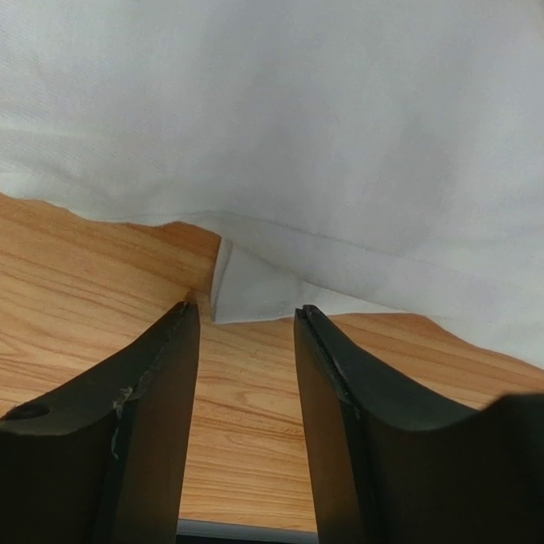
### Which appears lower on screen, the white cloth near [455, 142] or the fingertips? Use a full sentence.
In the image, the fingertips appear lower than the white cloth near [455, 142].

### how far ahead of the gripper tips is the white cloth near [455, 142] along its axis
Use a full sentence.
The fingertips would come level with the white cloth after a forward move of 1 inch.

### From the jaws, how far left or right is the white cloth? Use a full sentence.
The sideways correction needed to align the end effector with the white cloth is 2 inches right.

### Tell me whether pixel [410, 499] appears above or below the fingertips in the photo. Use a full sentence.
In the photo, pixel [410, 499] is below the fingertips.

